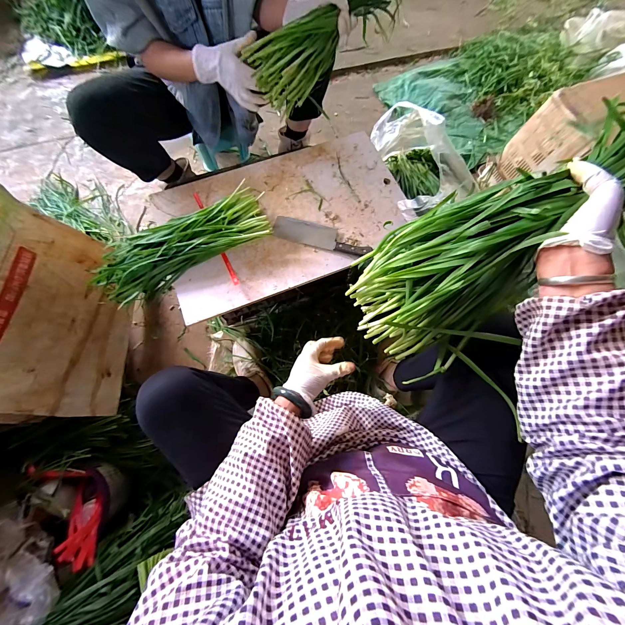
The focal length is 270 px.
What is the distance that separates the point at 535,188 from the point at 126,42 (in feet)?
2.569

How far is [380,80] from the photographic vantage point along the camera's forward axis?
3.369 feet

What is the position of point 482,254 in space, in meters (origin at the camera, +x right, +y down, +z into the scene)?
(0.211, -0.072, 0.329)

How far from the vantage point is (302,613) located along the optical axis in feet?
0.613

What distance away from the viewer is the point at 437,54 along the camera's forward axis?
1.034 metres

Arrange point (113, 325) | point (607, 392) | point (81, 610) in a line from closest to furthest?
point (607, 392), point (81, 610), point (113, 325)

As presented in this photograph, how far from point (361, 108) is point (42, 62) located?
1.151 metres

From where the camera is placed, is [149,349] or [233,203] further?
[149,349]

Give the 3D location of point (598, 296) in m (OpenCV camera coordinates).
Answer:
(0.283, -0.016, 0.263)

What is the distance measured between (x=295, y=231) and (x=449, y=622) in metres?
0.642

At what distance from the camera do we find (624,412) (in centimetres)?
25.6

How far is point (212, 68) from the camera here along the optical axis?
0.537 meters

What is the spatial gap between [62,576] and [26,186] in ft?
3.571

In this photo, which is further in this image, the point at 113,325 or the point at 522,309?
the point at 113,325

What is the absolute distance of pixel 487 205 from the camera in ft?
1.067

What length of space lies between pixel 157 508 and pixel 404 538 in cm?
63.2

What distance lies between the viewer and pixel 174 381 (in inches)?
16.57

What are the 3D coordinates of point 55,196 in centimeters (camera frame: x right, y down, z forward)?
(-84.9, -38.2, 87.6)

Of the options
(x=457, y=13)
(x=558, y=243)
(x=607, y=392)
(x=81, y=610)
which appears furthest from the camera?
(x=457, y=13)

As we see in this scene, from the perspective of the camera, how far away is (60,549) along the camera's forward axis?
48.9cm

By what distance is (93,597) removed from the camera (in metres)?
0.489

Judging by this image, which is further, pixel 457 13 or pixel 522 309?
pixel 457 13

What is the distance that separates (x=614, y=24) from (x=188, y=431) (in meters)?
1.650
